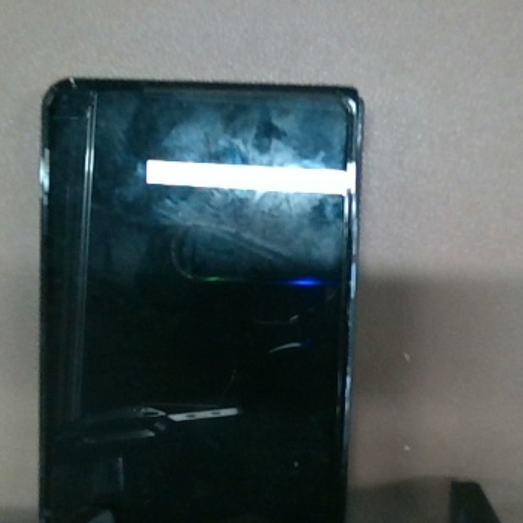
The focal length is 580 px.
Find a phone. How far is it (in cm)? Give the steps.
Pixel: (202, 200)
Endpoints: (42, 357), (351, 367)
Apparent size = sqrt((351 - 42)^2 + (367 - 357)^2) = 309 px
True size ≈ 7.1 cm
Distance = focal length * true size / apparent size = 580 * 7.1 / 309 = 13.3 cm
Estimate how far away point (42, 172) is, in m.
0.128
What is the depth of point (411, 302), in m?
0.139
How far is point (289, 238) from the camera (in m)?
0.128
